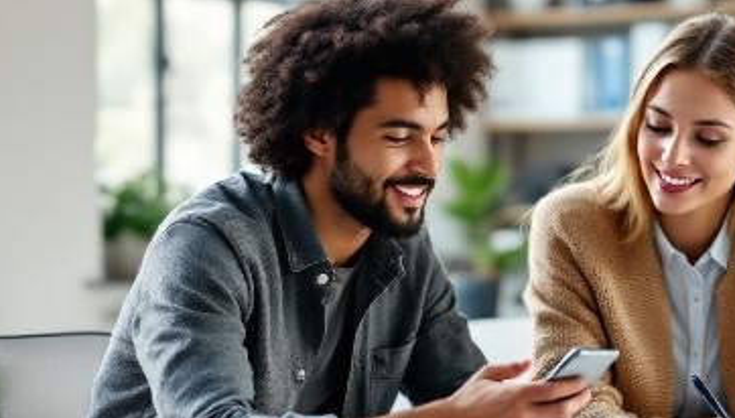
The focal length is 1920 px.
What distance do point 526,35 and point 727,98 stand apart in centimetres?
416

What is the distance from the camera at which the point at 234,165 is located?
6007 mm

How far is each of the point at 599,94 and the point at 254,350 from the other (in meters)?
4.30

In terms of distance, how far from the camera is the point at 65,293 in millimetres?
4927

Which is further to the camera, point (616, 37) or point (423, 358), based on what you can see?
point (616, 37)

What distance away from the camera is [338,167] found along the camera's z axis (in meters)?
2.38

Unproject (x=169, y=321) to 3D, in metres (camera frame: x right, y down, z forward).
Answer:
(-0.21, 0.12, 2.08)

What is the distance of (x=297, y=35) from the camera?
252 centimetres

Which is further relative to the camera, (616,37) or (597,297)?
(616,37)

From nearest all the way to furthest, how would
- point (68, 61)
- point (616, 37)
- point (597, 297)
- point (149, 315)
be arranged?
point (149, 315) < point (597, 297) < point (68, 61) < point (616, 37)

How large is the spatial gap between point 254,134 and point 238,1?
3.62 metres

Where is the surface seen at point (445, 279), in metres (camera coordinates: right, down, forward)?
(0.10, 0.09, 2.54)

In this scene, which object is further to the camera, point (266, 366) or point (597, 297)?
point (597, 297)

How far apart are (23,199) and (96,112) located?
337mm

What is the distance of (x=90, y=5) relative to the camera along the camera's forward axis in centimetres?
501

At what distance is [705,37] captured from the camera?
8.91 ft

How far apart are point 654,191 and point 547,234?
165 mm

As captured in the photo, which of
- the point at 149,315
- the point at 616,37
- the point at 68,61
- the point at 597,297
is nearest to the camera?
the point at 149,315

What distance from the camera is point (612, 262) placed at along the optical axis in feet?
8.75

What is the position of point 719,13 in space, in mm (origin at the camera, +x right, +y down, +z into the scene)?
(521, -291, 2830)

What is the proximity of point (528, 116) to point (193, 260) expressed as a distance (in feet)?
14.8

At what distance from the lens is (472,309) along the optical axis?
5.50m

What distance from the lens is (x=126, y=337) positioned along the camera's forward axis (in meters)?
2.26
